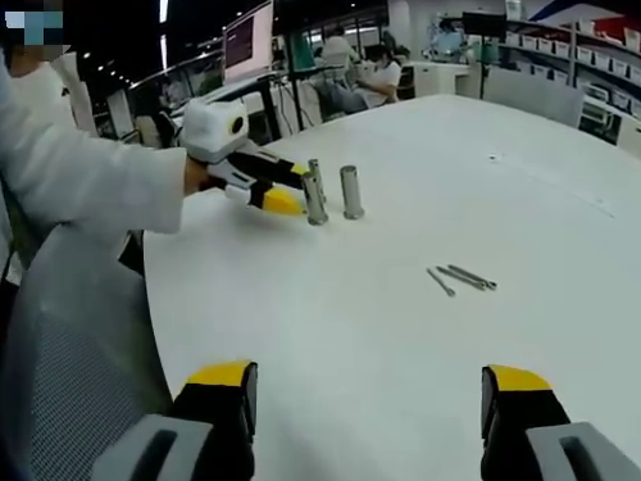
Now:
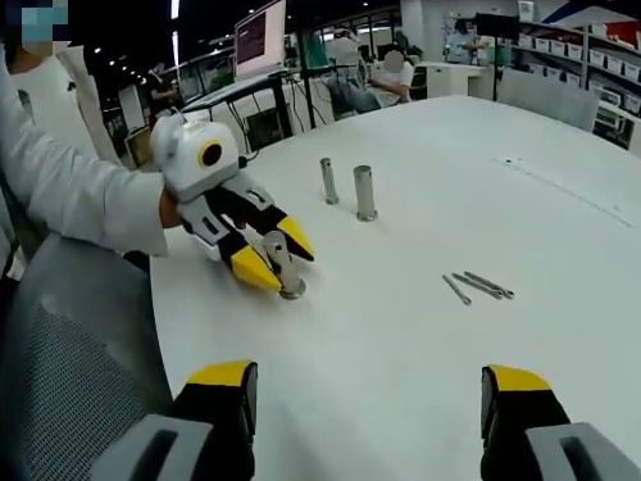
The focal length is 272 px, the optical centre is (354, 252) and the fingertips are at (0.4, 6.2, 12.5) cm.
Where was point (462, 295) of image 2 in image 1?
[446, 287]
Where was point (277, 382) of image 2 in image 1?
[275, 382]
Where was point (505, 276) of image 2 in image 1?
[488, 268]
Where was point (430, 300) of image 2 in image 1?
[416, 296]
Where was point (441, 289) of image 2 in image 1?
[426, 283]
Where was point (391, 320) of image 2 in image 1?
[378, 314]
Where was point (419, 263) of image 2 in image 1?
[406, 259]
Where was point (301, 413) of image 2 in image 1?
[295, 408]
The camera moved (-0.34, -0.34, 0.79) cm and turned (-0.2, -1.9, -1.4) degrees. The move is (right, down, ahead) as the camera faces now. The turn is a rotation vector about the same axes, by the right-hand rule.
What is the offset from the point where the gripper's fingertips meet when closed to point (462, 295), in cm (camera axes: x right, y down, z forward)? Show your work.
Same point in image 1: (446, 287)
Lens distortion: small
With the camera's turn undone = (446, 287) rotated by (0.2, 1.9, 1.4) degrees = (455, 289)
Parallax in x = 455 - 462 = -7 px, too small to triangulate
Estimated depth ≈ 22.6 cm
Right of the camera ≈ 9.6 cm
Down from the camera ≈ 3.8 cm
From the fingertips = (right, down, depth) - fingertips = (9.6, 3.8, 22.6) - (0.4, 6.2, 12.5) = (9.2, -2.4, 10.1) cm
Would closing now pinch that exact spot? no
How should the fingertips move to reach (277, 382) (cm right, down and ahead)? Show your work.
Same point in image 1: (275, 382)
Lens distortion: too large to triangulate
Estimated depth ≈ 18.5 cm
Right of the camera ≈ -5.9 cm
Down from the camera ≈ 10.0 cm
From the fingertips = (right, down, depth) - fingertips = (-5.9, 10.0, 18.5) - (0.4, 6.2, 12.5) = (-6.3, 3.8, 6.0) cm
Would closing now pinch that exact spot? no
